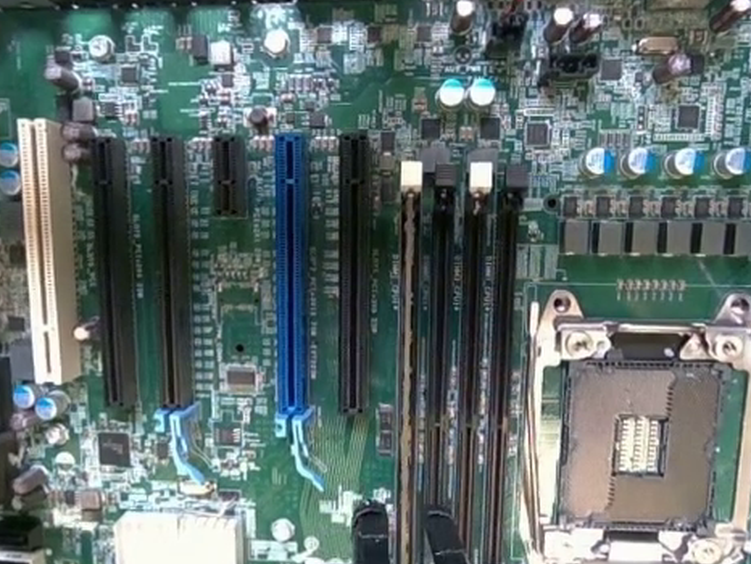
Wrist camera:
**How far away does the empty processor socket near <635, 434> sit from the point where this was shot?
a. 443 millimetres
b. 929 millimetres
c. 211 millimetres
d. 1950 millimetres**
c

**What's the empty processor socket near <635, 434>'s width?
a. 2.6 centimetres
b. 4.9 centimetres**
b

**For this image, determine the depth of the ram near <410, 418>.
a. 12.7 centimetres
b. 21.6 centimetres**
b

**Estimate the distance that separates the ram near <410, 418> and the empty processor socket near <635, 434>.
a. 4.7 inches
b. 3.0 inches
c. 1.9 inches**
b

